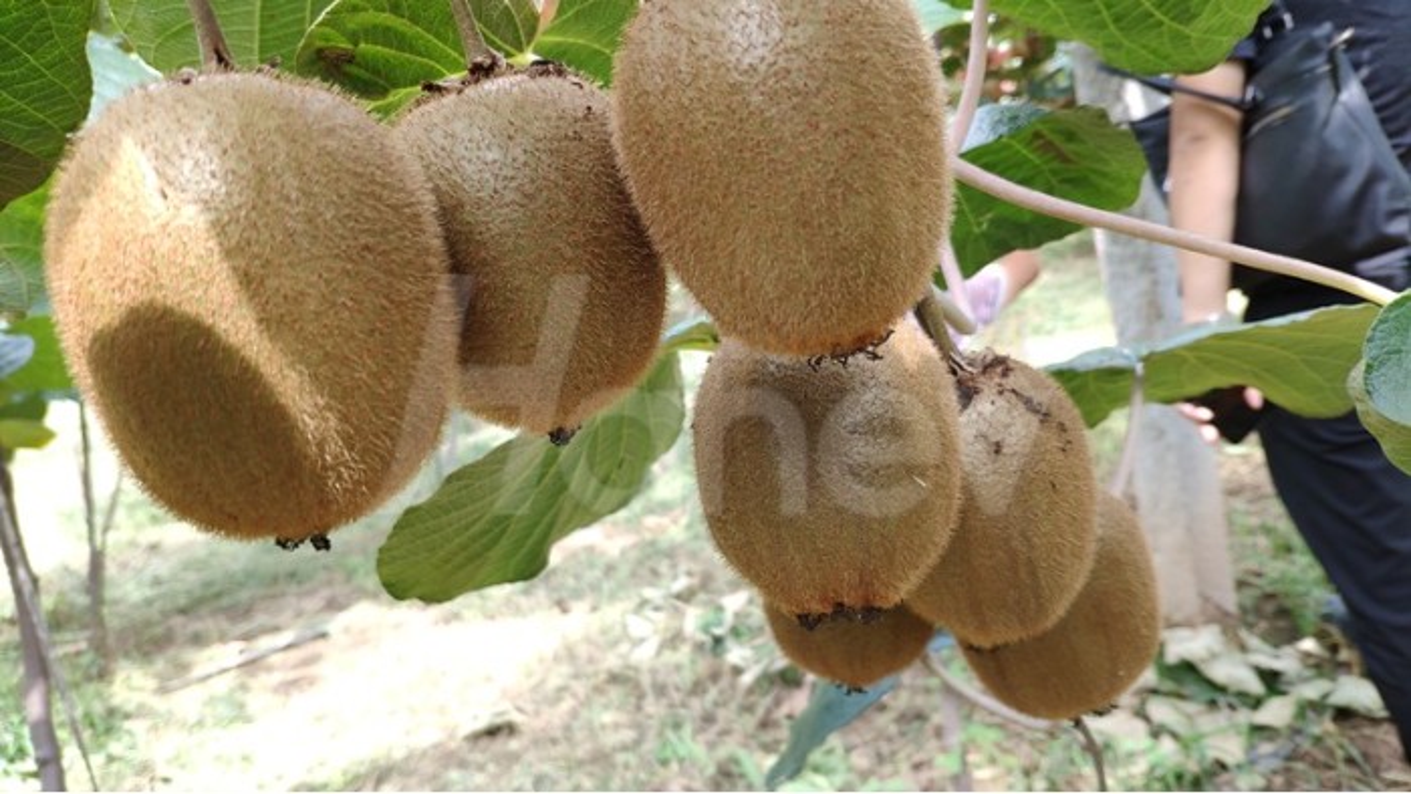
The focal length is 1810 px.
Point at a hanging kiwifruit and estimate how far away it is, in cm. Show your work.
Location: (254, 301)
Edge pixels: (166, 83), (339, 522)
Apparent size = sqrt((339 - 166)^2 + (522 - 83)^2) = 472 px
Physical size: about 6.8 cm
Depth = focal length * physical size / apparent size = 1810 * 6.8 / 472 = 26.1 cm
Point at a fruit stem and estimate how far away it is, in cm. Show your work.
Location: (1166, 234)
Edge pixels: (952, 170), (1395, 295)
Apparent size = sqrt((1395 - 952)^2 + (295 - 170)^2) = 460 px
Physical size: about 9.0 cm
Depth = focal length * physical size / apparent size = 1810 * 9.0 / 460 = 35.4 cm
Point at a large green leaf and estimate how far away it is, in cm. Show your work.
Location: (1230, 359)
Edge pixels: (1049, 371), (1403, 383)
Apparent size = sqrt((1403 - 1049)^2 + (383 - 371)^2) = 354 px
Physical size: about 8.9 cm
Depth = focal length * physical size / apparent size = 1810 * 8.9 / 354 = 45.5 cm
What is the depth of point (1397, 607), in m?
0.664
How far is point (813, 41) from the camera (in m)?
0.272
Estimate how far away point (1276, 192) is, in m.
0.603
